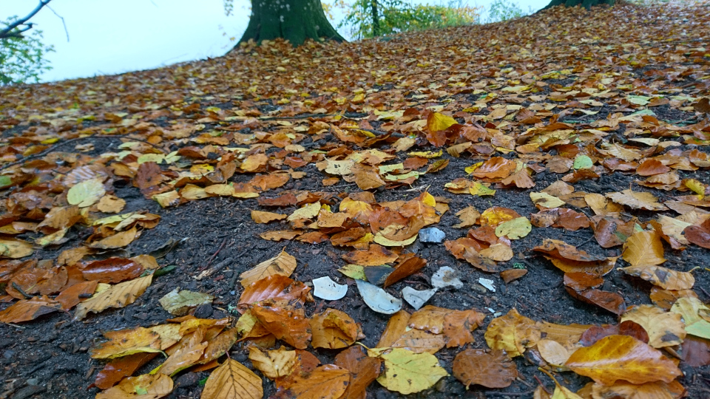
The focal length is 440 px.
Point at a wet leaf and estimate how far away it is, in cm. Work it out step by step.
Position in the image: (623, 362)
Edges: (569, 357), (679, 369)
Span in the image = sqrt((679 - 569)^2 + (369 - 357)^2) = 111 px
True span ≈ 7.1 cm
Depth = focal length * true span / span in the image = 440 * 7.1 / 111 = 28.1 cm
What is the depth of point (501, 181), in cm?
54.2
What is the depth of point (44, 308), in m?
0.388
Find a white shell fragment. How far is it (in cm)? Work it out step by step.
Position in the image: (378, 298)
Edges: (355, 283), (398, 311)
Span in the image = sqrt((398 - 355)^2 + (311 - 283)^2) = 51 px
True span ≈ 4.3 cm
Depth = focal length * true span / span in the image = 440 * 4.3 / 51 = 37.1 cm
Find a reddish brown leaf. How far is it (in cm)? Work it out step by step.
Position in the image: (274, 291)
Edges: (239, 298), (310, 288)
Span in the image = sqrt((310 - 239)^2 + (298 - 288)^2) = 72 px
True span ≈ 6.3 cm
Depth = focal length * true span / span in the image = 440 * 6.3 / 72 = 38.5 cm
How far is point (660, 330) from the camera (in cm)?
30.5
